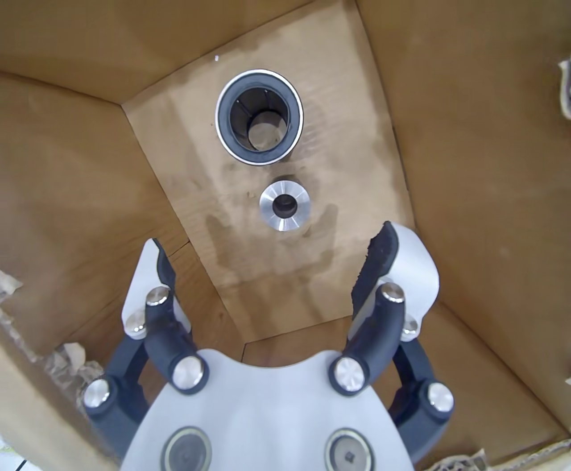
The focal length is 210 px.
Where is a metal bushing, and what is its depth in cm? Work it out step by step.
Location: (285, 205)
Opposite edges: (259, 205), (310, 205)
Apparent span = 310 − 259 = 51 px
True span ≈ 3.6 cm
Depth = focal length × true span / apparent span = 210 × 3.6 / 51 = 14.8 cm
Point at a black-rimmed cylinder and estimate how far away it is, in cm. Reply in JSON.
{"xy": [260, 116], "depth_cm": 17.9}
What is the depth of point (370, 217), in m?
0.20
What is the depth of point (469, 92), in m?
0.09
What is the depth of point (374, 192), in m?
0.19
